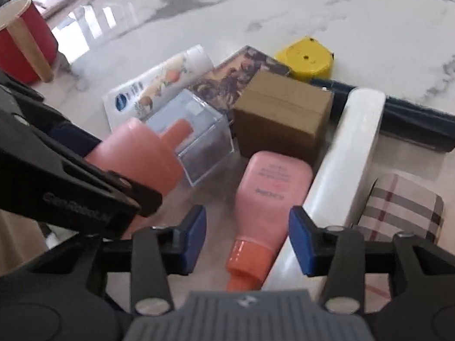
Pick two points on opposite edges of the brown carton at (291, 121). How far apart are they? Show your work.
Real span: about 6.0 cm
Opposite edges: (233, 109), (325, 128)
Span in the image = sqrt((325 - 233)^2 + (128 - 109)^2) = 94 px
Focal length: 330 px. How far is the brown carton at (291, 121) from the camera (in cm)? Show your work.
Distance = focal length * real span / span in the image = 330 * 6.0 / 94 = 21.1 cm
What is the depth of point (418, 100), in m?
0.28
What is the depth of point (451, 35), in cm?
34.0
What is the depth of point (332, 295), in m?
0.07
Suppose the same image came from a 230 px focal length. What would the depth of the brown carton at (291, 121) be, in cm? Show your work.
Distance = focal length * real span / span in the image = 230 * 6.0 / 94 = 14.7 cm
